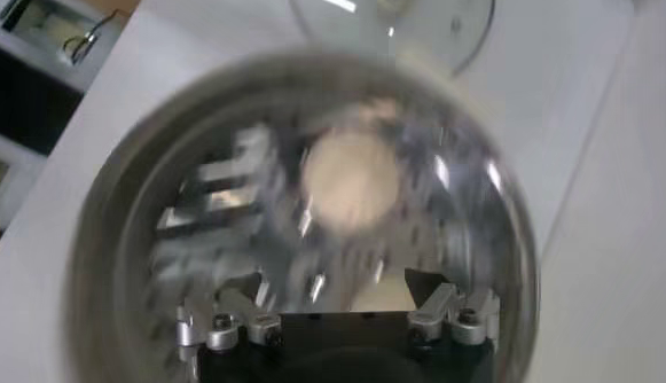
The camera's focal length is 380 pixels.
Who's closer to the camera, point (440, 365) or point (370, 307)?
point (440, 365)
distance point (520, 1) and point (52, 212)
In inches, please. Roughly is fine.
25 inches
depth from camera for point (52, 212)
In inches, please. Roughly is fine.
16 inches
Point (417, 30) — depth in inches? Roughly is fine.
20 inches
